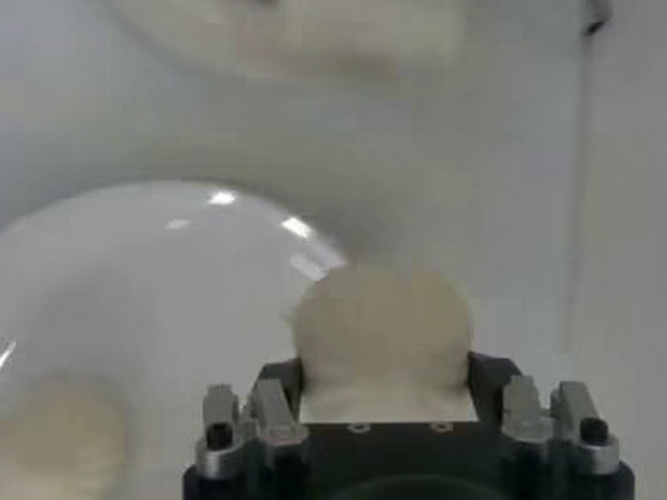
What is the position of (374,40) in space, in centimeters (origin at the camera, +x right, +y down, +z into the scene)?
(1.7, -8.3, 22.4)

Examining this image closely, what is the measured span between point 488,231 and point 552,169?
8.6 cm

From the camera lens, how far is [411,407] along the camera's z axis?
0.693ft

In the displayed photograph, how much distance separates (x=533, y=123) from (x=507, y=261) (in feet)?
0.401

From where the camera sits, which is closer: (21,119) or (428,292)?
(428,292)

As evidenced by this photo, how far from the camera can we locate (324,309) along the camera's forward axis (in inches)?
9.01

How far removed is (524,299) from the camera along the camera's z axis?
473mm

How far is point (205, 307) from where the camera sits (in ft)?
1.256

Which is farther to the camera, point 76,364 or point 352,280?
point 76,364

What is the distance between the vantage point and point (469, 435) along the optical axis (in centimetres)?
15.6

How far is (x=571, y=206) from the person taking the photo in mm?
490

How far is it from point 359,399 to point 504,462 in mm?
73

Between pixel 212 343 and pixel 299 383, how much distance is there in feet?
0.620

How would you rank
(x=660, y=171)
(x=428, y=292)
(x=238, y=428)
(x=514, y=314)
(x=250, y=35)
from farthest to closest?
(x=660, y=171)
(x=514, y=314)
(x=250, y=35)
(x=428, y=292)
(x=238, y=428)

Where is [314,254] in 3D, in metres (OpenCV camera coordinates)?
(-0.012, 0.003, 0.392)

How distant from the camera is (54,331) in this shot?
35.3cm

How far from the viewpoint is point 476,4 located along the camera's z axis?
1.521ft

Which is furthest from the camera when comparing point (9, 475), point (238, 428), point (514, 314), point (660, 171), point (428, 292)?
point (660, 171)

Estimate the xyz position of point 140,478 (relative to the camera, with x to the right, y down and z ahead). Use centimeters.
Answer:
(-12.3, 14.6, 37.1)

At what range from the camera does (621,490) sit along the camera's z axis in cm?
13.9

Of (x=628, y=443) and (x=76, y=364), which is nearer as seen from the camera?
(x=76, y=364)

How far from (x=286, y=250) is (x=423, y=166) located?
134mm

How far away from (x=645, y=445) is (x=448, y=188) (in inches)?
12.04
